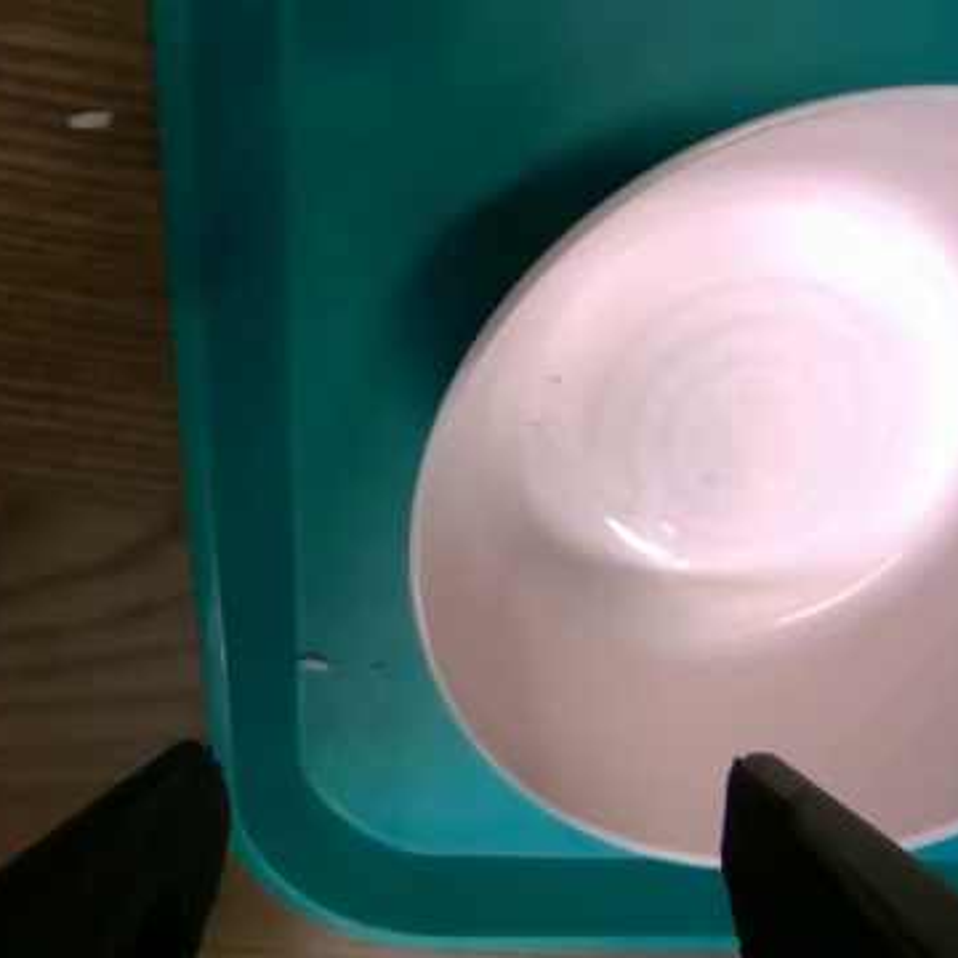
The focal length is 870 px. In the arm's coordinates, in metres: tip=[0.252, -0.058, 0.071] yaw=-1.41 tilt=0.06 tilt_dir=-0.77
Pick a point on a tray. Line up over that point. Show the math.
Tray: at (403, 134)
Where the gripper would land: (462, 611)
Error right in the picture ~ -0.009 m
Error up in the picture ~ 0.064 m
Picture right, in the arm's axes = (cos(yaw), sin(yaw)) = (cos(-1.41), sin(-1.41)) = (0.160, -0.987)
Picture up, in the arm's axes = (-sin(yaw), cos(yaw)) = (0.987, 0.160)
Move = error right * picture right + error up * picture up = -0.009 * (0.160, -0.987) + 0.064 * (0.987, 0.160) = (0.062, 0.019) m
Goal = tip + move = (0.252, -0.058) + (0.062, 0.019) = (0.314, -0.039) m
Distance to move = sqrt(0.062**2 + 0.019**2) = 0.065 m
Lined up before moving (within 0.02 m)? 0.065 >= 0.02, so no
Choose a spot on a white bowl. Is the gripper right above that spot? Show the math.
White bowl: at (863, 453)
Where the gripper would land: (462, 611)
Error right in the picture ~ 0.076 m
Error up in the picture ~ 0.009 m
Picture right, in the arm's axes = (cos(yaw), sin(yaw)) = (cos(-1.41), sin(-1.41)) = (0.160, -0.987)
Picture up, in the arm's axes = (-sin(yaw), cos(yaw)) = (0.987, 0.160)
Move = error right * picture right + error up * picture up = 0.076 * (0.160, -0.987) + 0.009 * (0.987, 0.160) = (0.021, -0.074) m
Goal = tip + move = (0.252, -0.058) + (0.021, -0.074) = (0.273, -0.132) m
Distance to move = sqrt(0.021**2 + (-0.074)**2) = 0.077 m
Lined up (within 0.02 m)? 0.077 >= 0.02, so no
